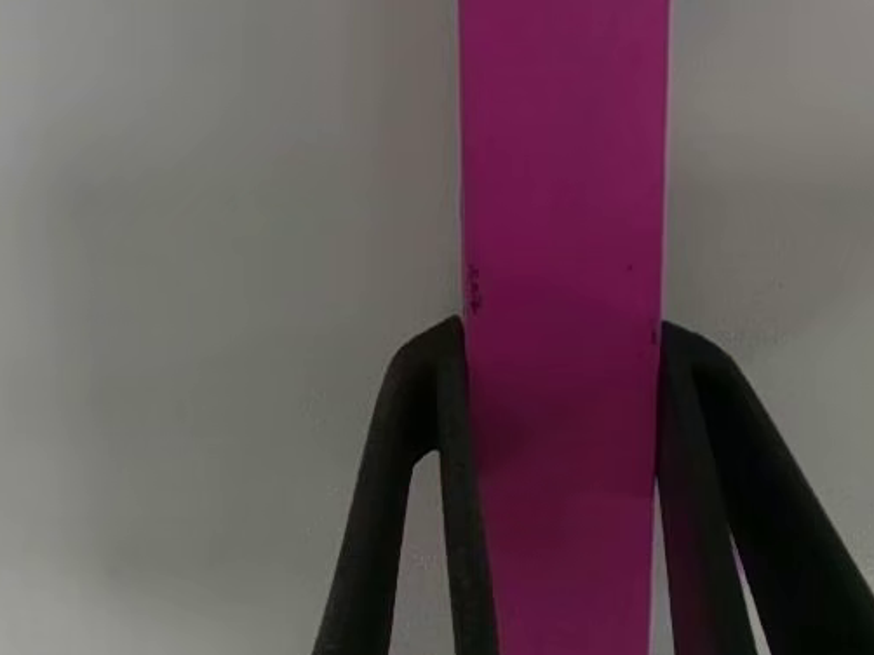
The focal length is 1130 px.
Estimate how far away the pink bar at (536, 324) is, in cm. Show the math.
Real size: about 1.9 cm
Opposite edges: (463, 324), (658, 324)
Size in the image = 658 - 463 = 195 px
Depth = focal length * real size / size in the image = 1130 * 1.9 / 195 = 11.0 cm
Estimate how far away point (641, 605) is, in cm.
12.0
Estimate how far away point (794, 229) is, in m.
0.13
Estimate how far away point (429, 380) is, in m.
0.11
